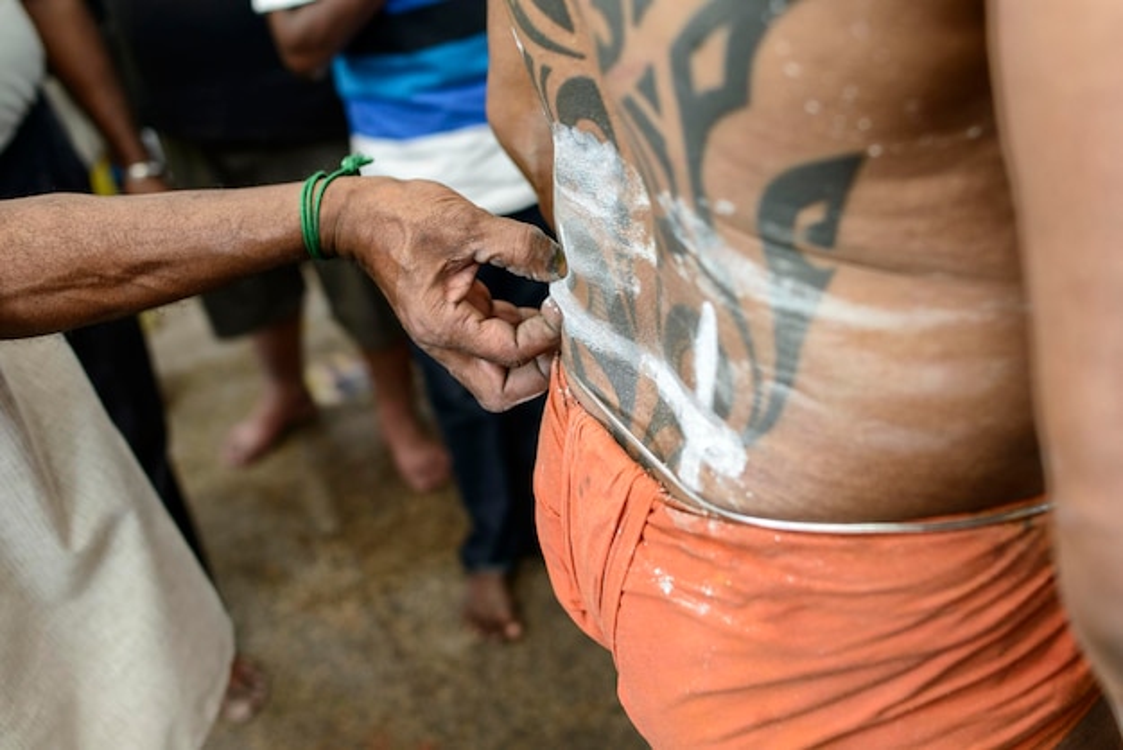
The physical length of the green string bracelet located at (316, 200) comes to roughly 7 centimetres.
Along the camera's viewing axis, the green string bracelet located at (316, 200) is 108 centimetres out.
